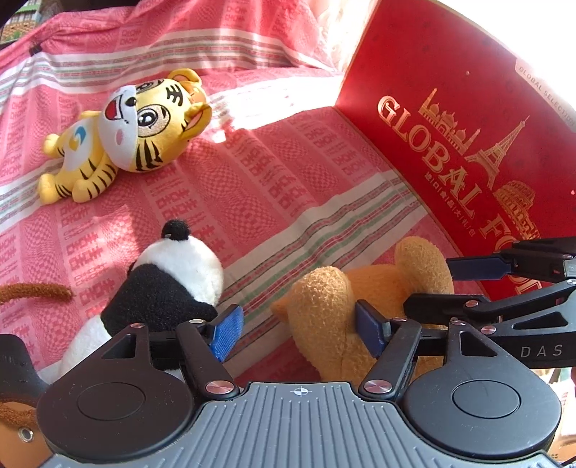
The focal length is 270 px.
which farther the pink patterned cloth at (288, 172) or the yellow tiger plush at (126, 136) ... pink patterned cloth
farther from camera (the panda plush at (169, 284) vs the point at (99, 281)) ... point at (99, 281)
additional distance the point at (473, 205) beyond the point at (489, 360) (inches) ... 8.4
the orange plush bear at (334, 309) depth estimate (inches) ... 5.3
